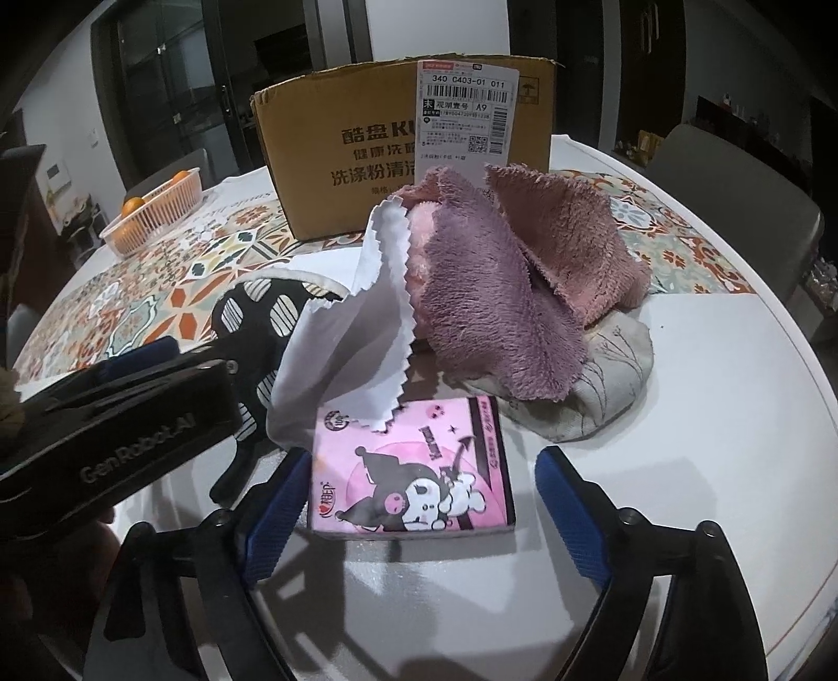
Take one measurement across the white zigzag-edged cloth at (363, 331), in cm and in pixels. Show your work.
True span ≈ 4.1 cm
Endpoints: (303, 311), (411, 348)
Span in the image = sqrt((411 - 303)^2 + (348 - 311)^2) = 114 px
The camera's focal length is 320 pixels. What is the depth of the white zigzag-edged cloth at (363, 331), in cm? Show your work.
Distance = focal length * true span / span in the image = 320 * 4.1 / 114 = 11.5 cm
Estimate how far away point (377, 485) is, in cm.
10.2
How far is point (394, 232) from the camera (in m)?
0.12
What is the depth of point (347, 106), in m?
0.18
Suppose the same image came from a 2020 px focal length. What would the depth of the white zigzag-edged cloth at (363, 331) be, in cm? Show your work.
Distance = focal length * true span / span in the image = 2020 * 4.1 / 114 = 72.6 cm
